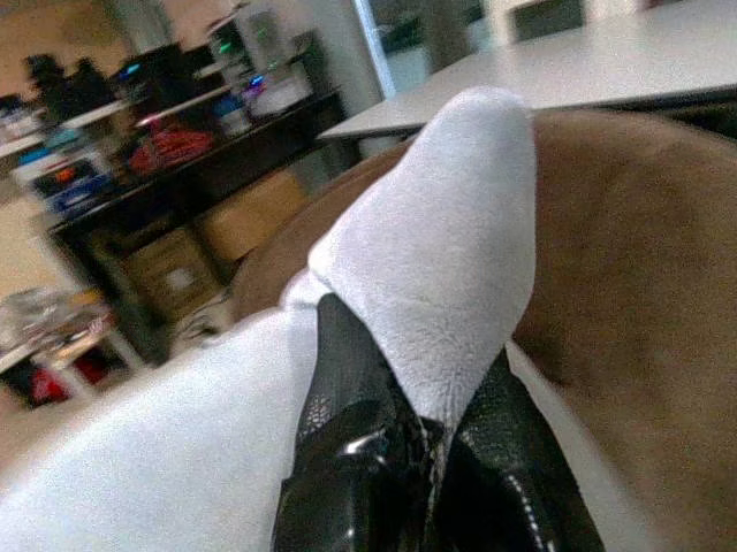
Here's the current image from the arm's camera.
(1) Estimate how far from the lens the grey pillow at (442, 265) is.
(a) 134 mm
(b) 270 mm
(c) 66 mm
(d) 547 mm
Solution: (c)
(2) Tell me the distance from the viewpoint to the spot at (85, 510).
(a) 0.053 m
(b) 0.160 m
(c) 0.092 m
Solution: (c)
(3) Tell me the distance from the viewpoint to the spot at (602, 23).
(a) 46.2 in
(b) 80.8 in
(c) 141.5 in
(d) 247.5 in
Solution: (a)
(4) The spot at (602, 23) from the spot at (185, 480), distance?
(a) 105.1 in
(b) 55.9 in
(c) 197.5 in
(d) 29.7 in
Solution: (b)
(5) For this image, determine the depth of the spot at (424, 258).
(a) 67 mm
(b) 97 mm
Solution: (a)
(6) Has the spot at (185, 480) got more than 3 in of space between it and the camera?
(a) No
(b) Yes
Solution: (b)
